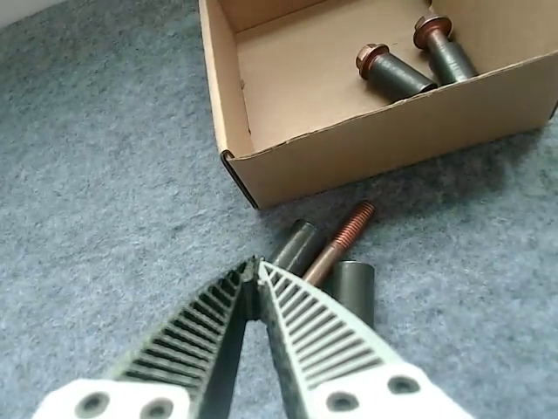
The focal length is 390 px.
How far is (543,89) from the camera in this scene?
0.164 metres

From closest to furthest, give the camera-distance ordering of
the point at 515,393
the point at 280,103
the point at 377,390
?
the point at 377,390 < the point at 515,393 < the point at 280,103

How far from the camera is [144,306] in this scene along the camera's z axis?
0.202 m

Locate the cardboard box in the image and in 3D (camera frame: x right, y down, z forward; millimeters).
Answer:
[392, 140], at (51, -31, 177)

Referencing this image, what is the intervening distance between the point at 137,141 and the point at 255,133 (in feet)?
0.283

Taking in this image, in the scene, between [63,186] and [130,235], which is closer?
[130,235]

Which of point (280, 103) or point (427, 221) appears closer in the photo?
point (427, 221)

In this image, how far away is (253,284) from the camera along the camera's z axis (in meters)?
0.120

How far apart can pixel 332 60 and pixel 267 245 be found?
0.126 meters

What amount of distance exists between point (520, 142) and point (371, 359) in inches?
6.02

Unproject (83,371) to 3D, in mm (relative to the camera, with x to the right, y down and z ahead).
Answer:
(-96, 80, 195)

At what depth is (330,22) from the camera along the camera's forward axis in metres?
0.262

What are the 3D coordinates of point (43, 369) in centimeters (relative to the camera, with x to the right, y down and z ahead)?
(-12.1, 8.2, 20.2)

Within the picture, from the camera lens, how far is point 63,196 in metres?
0.259

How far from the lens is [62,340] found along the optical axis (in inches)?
8.15

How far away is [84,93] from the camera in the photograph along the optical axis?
307 mm

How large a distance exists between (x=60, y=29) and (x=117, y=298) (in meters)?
0.289

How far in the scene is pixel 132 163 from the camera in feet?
0.837
